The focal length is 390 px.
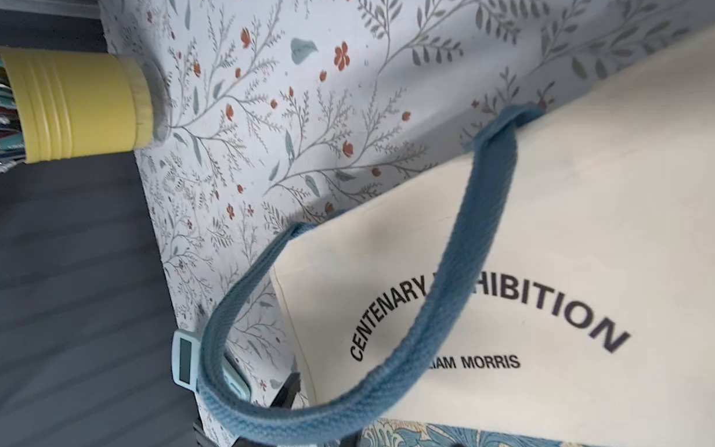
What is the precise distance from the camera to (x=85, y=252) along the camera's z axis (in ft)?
2.059

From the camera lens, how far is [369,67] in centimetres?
26.7

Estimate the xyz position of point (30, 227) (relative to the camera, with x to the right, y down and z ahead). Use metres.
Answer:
(-0.494, 0.007, 0.581)

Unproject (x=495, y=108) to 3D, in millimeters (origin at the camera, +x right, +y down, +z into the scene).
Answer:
(73, -57, 212)

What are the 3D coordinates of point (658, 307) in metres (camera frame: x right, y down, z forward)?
(0.116, 0.030, 0.150)

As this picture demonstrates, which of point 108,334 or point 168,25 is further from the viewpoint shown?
point 108,334

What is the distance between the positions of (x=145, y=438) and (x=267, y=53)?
2.232 feet

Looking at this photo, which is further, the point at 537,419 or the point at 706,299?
the point at 537,419

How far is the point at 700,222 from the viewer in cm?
13.7

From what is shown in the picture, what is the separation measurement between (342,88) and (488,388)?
8.19 inches

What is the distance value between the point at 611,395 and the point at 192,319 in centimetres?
59.2

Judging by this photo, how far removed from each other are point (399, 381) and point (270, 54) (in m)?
0.301

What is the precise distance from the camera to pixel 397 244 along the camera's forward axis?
0.706 ft

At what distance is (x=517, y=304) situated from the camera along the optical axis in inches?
7.16

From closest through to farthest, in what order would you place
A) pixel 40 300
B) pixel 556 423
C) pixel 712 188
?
pixel 712 188 < pixel 556 423 < pixel 40 300

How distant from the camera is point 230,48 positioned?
37.9 cm

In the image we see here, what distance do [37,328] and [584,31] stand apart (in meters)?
0.755

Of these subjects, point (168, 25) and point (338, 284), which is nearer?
point (338, 284)

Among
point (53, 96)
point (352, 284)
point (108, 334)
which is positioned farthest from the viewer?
point (108, 334)

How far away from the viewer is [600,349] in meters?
0.167

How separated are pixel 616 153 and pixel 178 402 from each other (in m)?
0.802

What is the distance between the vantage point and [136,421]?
2.218 feet

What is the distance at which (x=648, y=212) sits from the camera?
0.144 m
